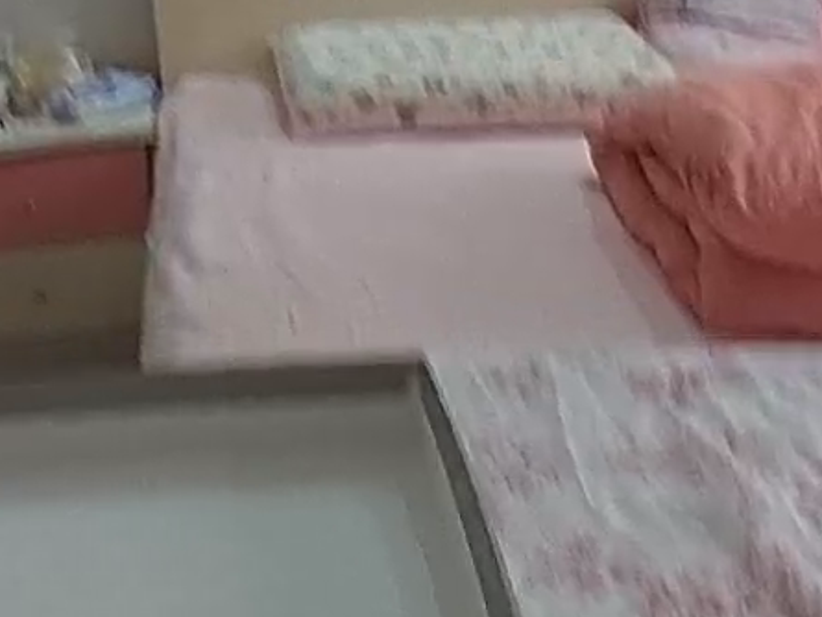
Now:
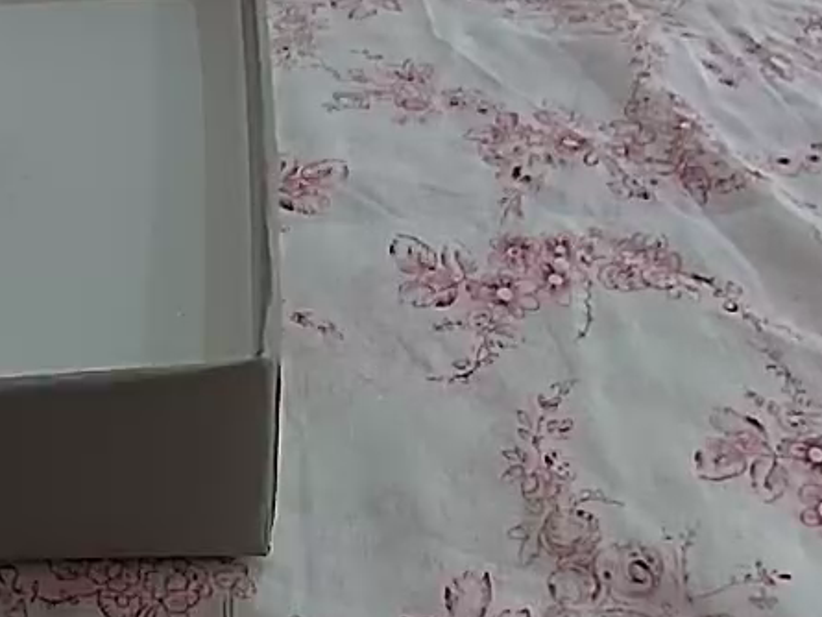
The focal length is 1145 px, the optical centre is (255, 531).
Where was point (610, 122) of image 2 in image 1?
[733, 579]
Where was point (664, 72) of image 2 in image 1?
[767, 525]
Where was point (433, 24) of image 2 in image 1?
[587, 496]
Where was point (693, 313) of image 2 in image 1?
out of view
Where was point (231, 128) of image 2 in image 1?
out of view
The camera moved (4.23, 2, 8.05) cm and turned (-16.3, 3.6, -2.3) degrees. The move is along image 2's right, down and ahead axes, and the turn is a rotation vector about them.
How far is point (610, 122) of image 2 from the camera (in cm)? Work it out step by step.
Match in image 1: (733, 579)
Lens distortion: too large to triangulate
Depth ~ 23.8 cm
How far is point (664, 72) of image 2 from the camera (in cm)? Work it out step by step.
Match in image 1: (767, 525)
Lens distortion: too large to triangulate
Depth ~ 25.0 cm
